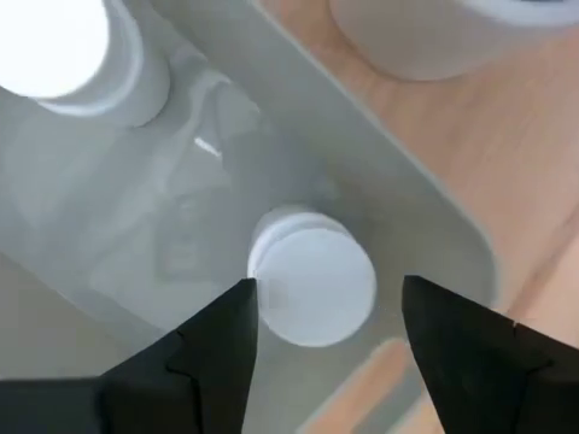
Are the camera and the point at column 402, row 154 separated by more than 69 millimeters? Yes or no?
yes
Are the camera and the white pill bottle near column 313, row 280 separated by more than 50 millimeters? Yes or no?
yes
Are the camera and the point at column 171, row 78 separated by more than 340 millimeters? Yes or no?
no
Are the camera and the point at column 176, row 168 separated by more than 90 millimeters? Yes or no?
yes
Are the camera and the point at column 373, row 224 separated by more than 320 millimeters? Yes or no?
no
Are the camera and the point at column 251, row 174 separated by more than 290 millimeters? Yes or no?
no
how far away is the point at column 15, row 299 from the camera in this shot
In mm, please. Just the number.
154
